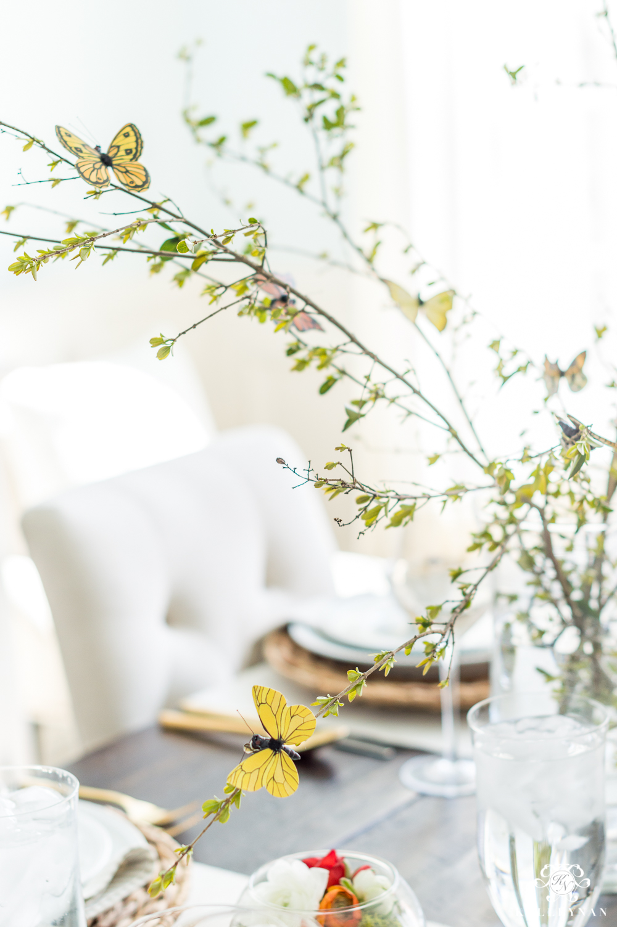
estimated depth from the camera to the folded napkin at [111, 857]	1.23 m
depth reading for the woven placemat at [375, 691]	1.61 m
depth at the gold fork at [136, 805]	1.40 m
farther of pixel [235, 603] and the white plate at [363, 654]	pixel [235, 603]
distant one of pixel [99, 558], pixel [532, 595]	pixel [99, 558]
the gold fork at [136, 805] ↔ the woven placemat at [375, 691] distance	0.34 m
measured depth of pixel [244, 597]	2.08 m
